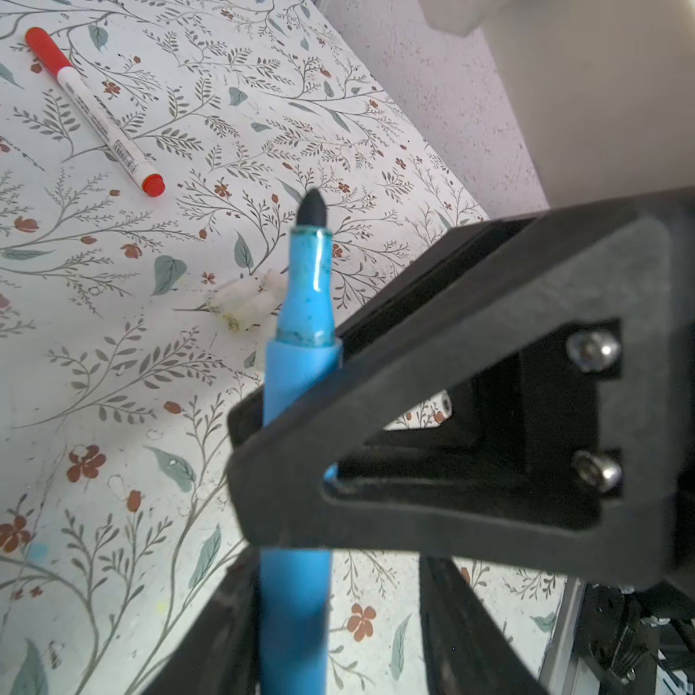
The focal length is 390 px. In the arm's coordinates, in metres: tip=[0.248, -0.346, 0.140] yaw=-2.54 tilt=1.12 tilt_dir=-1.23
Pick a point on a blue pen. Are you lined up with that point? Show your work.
Blue pen: pixel (304, 351)
Going straight down, the gripper lands at: (344, 568)
Gap right in the image ≈ -0.029 m
Gap up in the image ≈ 0.028 m
Image right, in the arm's axes = (cos(yaw), sin(yaw)) = (cos(-2.54), sin(-2.54)) = (-0.824, -0.566)
Image up, in the arm's axes = (-sin(yaw), cos(yaw)) = (0.566, -0.824)
Move = gap right * image right + gap up * image up = -0.029 * (-0.824, -0.566) + 0.028 * (0.566, -0.824) = (0.040, -0.007) m
Target = tip + move = (0.248, -0.346) + (0.040, -0.007) = (0.288, -0.353) m
Length of the move = sqrt(0.040^2 + (-0.007)^2) = 0.041 m
Lined up (within 0.02 m)? 0.041 >= 0.02, so no
